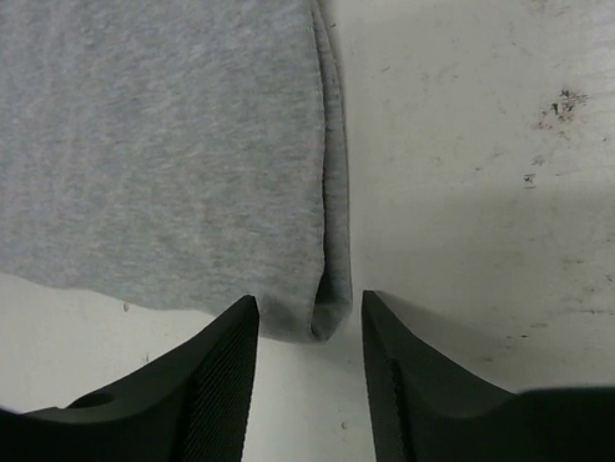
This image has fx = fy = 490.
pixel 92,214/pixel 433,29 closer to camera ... pixel 433,29
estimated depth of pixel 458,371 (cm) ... 8.6
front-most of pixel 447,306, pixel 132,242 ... pixel 447,306
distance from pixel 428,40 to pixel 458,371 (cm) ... 8.8
